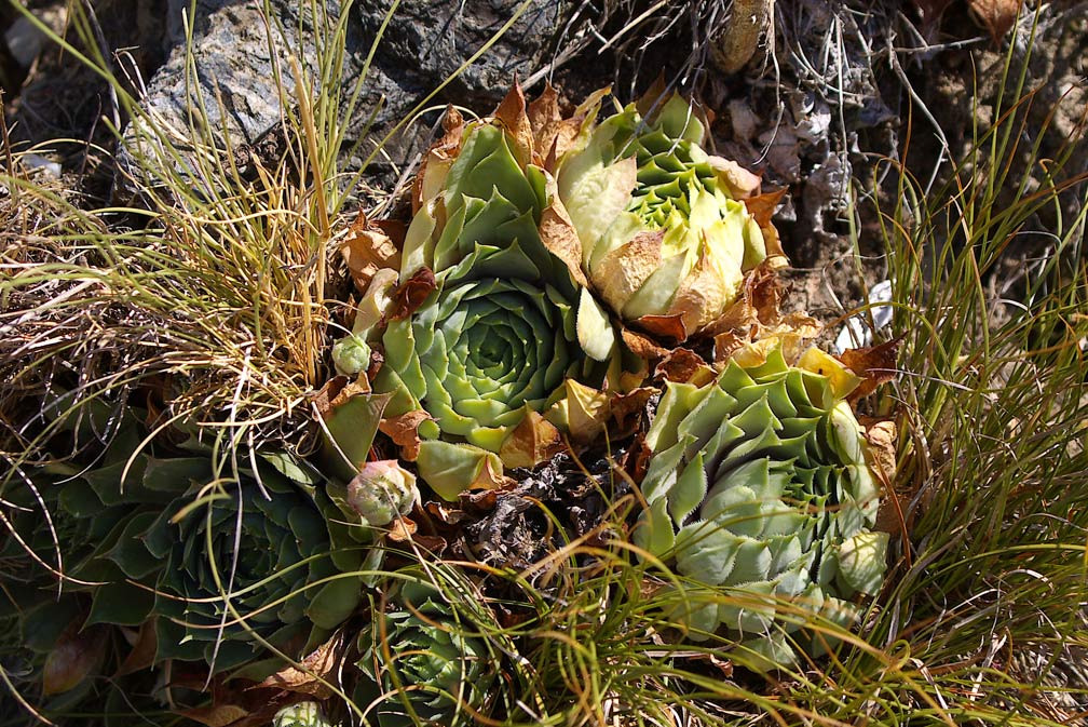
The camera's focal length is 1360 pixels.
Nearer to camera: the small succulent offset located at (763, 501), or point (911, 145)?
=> The small succulent offset located at (763, 501), by the look of it.
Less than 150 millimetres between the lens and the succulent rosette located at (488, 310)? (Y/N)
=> N.
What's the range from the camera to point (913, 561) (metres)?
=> Looks like 0.29 metres.
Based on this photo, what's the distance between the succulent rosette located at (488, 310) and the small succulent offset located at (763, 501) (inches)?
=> Approximately 3 inches.
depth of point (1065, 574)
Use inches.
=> Depth: 11 inches.
